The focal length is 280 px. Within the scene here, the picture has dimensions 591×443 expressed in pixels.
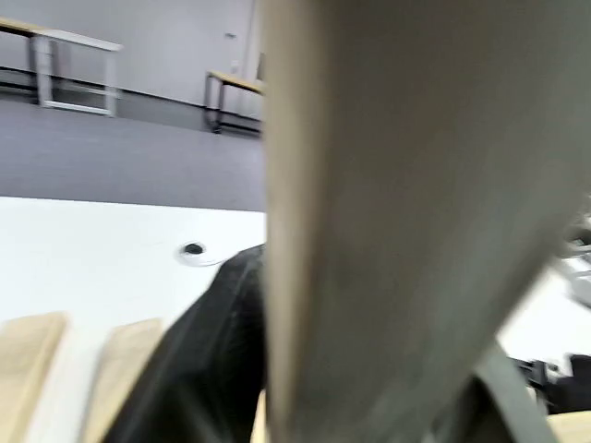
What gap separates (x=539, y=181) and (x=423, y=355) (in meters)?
0.039

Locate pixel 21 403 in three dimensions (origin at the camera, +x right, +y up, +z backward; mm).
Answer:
(-201, -119, -192)

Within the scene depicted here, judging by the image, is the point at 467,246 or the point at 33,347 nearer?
the point at 467,246

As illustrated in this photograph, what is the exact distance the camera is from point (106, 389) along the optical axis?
8.59 inches

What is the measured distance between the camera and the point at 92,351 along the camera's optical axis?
243mm

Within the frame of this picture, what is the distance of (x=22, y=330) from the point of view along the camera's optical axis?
0.782 ft

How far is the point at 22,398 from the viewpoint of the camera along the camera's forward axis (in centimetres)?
19.5

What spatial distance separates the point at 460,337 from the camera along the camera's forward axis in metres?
0.057

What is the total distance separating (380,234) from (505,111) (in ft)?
0.085

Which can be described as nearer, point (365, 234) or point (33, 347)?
point (365, 234)

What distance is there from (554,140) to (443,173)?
0.018m

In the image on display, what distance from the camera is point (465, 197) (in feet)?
0.151

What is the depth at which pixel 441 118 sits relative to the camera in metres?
0.042

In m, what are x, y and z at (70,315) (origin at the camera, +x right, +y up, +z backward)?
(-0.224, -0.075, -0.266)

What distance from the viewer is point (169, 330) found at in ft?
0.194

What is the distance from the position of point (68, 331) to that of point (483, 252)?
328 mm

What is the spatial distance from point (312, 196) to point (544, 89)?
0.039 meters

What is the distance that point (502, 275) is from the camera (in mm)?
53

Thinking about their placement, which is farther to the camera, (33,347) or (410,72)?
(33,347)

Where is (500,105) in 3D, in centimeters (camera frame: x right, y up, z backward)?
(2.9, 1.9, -4.2)

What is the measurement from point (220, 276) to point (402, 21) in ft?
0.199
